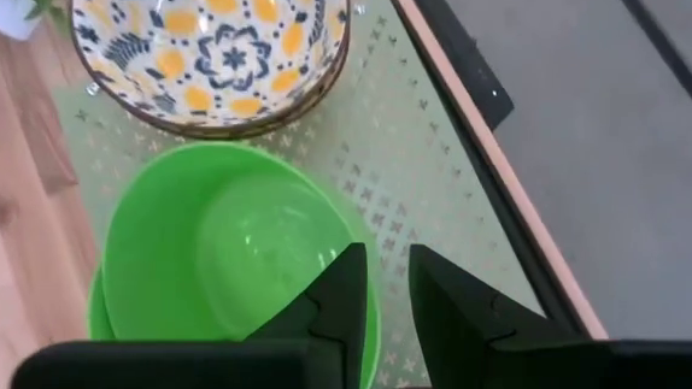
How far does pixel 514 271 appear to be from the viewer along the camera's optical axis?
22.9 centimetres

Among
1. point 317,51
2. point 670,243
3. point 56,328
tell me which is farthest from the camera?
point 670,243

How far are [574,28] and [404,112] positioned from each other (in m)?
1.480

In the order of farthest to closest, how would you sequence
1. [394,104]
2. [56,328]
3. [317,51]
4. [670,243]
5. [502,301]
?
[670,243], [56,328], [394,104], [317,51], [502,301]

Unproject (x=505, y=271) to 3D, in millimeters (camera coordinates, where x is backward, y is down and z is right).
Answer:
(-229, 45, 94)

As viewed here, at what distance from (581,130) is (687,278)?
0.572 metres

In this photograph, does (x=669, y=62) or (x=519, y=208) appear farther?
(x=669, y=62)

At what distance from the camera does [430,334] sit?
86mm

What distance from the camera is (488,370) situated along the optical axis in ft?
0.194

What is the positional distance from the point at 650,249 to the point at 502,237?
1344 mm

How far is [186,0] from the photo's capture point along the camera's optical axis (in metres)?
0.215

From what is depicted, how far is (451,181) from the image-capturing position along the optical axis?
0.241 meters

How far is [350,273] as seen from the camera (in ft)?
0.279

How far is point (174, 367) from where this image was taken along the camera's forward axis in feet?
0.119

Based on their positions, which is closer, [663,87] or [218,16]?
[218,16]

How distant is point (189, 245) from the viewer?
19.4cm

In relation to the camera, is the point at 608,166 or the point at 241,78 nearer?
the point at 241,78

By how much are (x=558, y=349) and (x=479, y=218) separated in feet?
0.662

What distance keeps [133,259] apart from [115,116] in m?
0.106

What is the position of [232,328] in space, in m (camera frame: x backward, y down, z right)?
(-0.196, 0.067, -0.057)

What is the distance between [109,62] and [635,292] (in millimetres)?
1487

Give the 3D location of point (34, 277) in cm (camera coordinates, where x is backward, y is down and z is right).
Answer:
(-33.1, 7.0, -26.3)

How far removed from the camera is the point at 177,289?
18.8 cm
